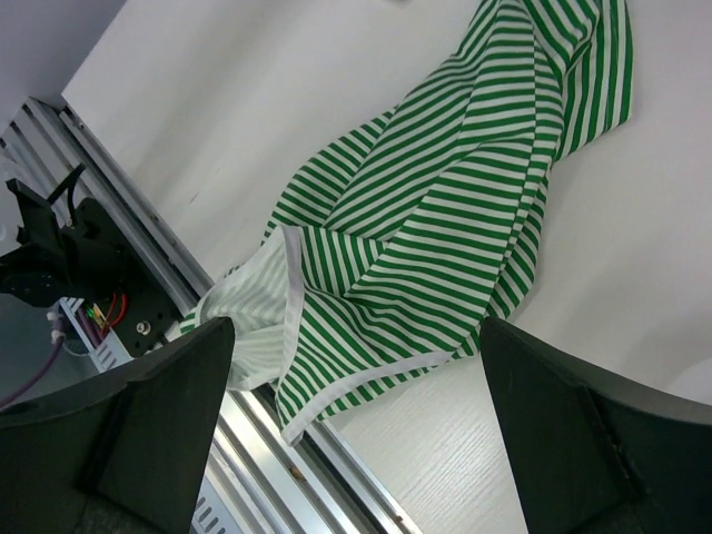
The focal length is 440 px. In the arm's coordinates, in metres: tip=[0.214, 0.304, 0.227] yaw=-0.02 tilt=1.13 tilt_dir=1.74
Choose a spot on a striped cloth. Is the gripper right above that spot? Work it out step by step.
Striped cloth: pixel (402, 236)
Spot straight below the gripper: (446, 348)
Error right in the image ≈ -0.026 m
Error up in the image ≈ 0.080 m
Image right, in the arm's axes = (cos(yaw), sin(yaw)) = (cos(-0.02), sin(-0.02)) = (1.000, -0.020)
Image up, in the arm's axes = (-sin(yaw), cos(yaw)) = (0.020, 1.000)
Move = error right × image right + error up × image up = -0.026 × (1.000, -0.020) + 0.080 × (0.020, 1.000) = (-0.024, 0.081) m
New position = tip + move = (0.214, 0.304) + (-0.024, 0.081) = (0.190, 0.385) m
Distance to move = √((-0.024)² + 0.081²) = 0.084 m
Lined up (within 0.02 m)? 0.084 ≥ 0.02, so no
